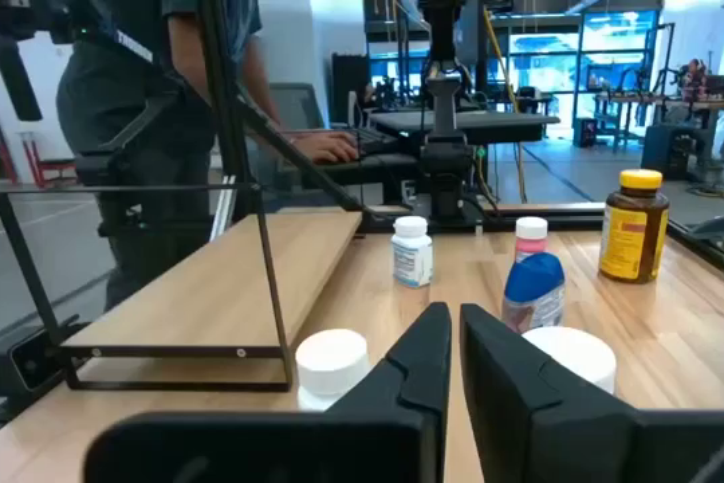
> To push the blue bottle at pixel (534, 294) away from the white bottle at pixel (412, 242), which side of the blue bottle at pixel (534, 294) does my hand go on, right or left, from the camera's view? Return JSON.
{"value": "left"}
> If columns are counted from the image's left edge, is the pinkish bottle at pixel (531, 227)'s column number minus the white bottle at pixel (412, 242)'s negative or positive? Return JSON.
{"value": "positive"}
